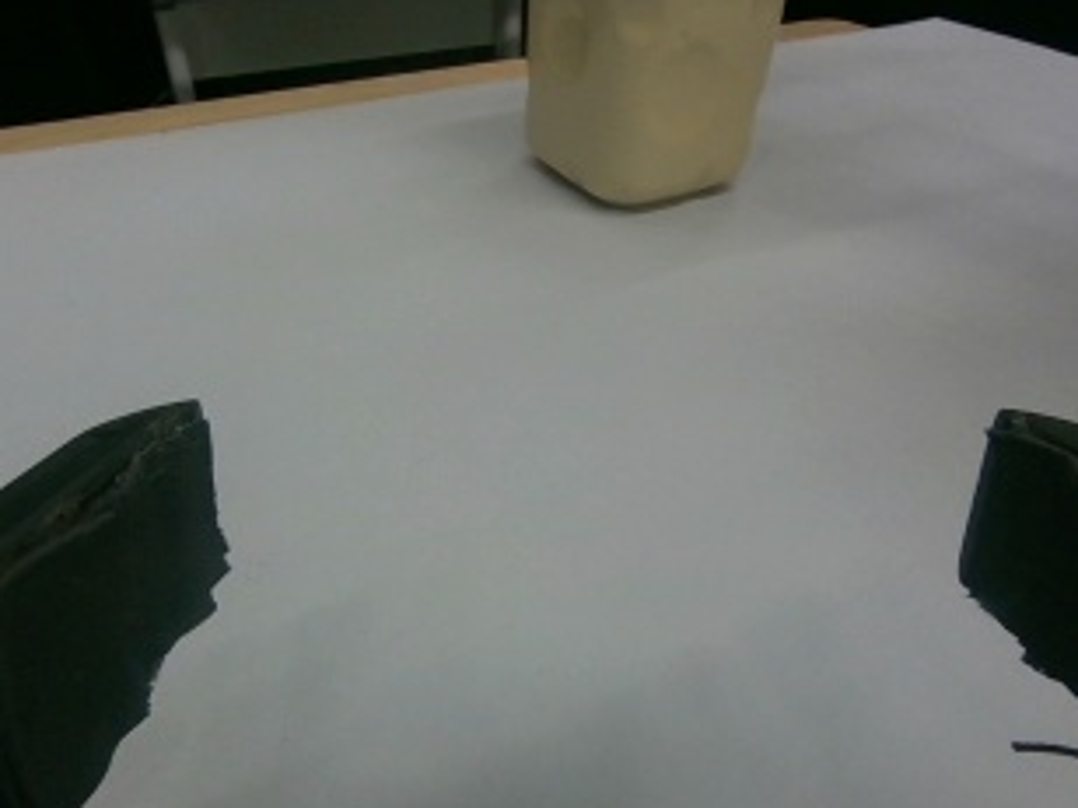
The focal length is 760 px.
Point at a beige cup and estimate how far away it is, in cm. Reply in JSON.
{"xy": [649, 54], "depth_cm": 27.7}
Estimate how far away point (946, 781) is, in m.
0.146
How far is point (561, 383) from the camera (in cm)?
23.5
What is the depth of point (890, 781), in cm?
14.5
